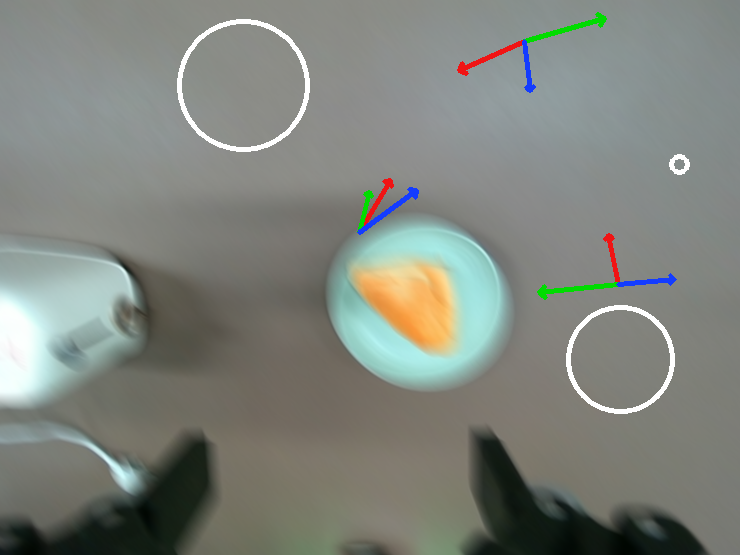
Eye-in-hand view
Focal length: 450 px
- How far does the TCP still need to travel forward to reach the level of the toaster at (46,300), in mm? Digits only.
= 296
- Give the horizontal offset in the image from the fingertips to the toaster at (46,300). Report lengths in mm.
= left 328
